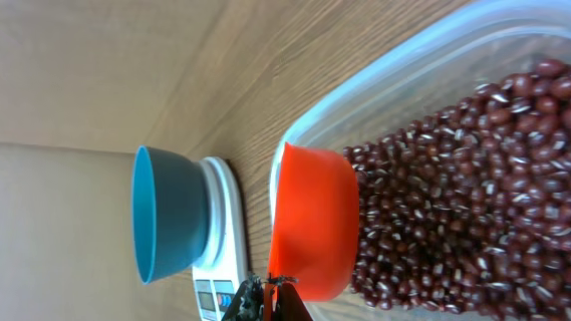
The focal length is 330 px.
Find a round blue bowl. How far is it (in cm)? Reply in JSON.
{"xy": [171, 211], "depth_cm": 33.6}
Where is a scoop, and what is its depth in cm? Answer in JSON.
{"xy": [313, 247], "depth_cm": 11.8}
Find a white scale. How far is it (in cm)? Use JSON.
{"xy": [220, 269], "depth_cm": 39.2}
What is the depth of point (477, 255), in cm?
14.3
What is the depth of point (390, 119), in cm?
15.4
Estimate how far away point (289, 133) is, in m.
0.174
